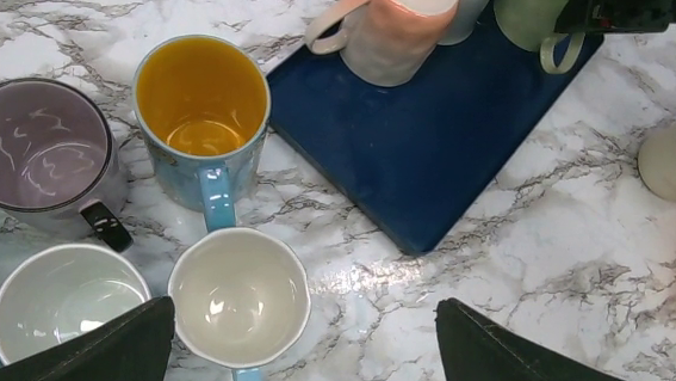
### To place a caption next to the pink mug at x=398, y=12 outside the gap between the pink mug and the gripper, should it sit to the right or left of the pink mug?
right

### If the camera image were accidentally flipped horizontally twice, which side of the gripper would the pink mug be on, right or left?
right

